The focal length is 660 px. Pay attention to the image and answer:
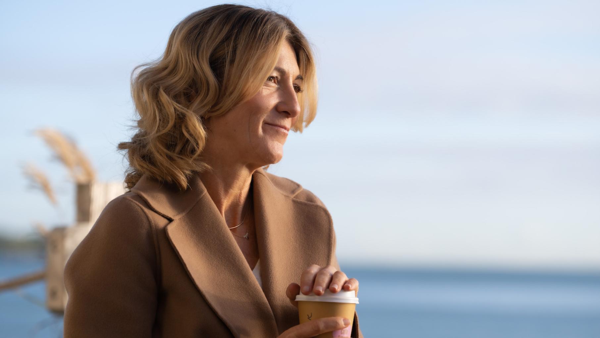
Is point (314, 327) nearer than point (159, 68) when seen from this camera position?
Yes

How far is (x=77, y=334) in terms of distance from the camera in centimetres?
207

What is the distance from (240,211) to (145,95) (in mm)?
570

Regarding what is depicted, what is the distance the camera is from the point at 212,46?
7.92 feet

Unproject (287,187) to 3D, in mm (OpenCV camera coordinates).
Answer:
(-55, 80, 2850)

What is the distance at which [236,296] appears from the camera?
227cm

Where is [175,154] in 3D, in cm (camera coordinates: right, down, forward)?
(-45, -5, 238)

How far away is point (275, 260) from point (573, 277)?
236 feet

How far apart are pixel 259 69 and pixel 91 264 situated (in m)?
0.88

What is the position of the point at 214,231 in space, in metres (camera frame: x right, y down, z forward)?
(-0.30, 0.22, 2.36)

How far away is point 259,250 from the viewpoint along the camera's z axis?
97.3 inches

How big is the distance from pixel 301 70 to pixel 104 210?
3.14 feet

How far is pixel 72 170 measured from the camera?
4.78m

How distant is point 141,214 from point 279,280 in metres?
0.56

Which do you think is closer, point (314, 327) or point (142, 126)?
point (314, 327)

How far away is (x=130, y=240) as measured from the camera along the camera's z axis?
7.12 ft

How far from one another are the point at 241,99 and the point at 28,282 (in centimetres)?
353

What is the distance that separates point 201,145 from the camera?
94.0 inches

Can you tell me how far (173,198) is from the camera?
2.38 meters

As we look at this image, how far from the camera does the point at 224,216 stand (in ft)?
8.33
